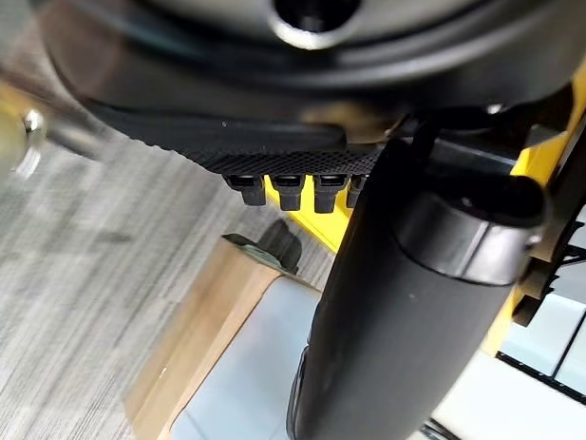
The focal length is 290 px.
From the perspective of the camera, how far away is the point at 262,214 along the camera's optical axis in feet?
3.054

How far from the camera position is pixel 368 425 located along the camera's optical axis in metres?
0.087

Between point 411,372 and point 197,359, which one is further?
point 197,359

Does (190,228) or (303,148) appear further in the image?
(190,228)

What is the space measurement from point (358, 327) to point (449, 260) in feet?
0.104

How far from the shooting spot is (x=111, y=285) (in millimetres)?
697

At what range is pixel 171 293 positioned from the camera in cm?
80.3

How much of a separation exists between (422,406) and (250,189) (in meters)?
0.117

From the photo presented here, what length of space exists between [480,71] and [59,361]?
912mm

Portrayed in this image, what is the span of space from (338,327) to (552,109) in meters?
0.073

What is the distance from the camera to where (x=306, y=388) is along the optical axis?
0.098 m

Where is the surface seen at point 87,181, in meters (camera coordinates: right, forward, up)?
(-0.407, 0.608, 0.076)

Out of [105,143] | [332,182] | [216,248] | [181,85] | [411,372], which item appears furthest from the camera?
[216,248]

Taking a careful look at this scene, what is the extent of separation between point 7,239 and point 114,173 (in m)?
0.213

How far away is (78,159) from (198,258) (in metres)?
0.357

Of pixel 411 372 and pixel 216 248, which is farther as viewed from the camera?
pixel 216 248

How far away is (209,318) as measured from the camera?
28.28 inches

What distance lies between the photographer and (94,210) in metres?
0.631

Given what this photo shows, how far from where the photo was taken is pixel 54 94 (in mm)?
532

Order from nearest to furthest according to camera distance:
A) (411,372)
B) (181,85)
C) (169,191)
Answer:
(181,85) < (411,372) < (169,191)

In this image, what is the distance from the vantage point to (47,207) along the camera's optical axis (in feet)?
1.905

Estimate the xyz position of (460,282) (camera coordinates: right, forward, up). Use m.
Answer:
(0.036, 0.060, -0.014)

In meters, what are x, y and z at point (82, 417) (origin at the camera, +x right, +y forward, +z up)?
(-0.537, 0.748, -0.505)
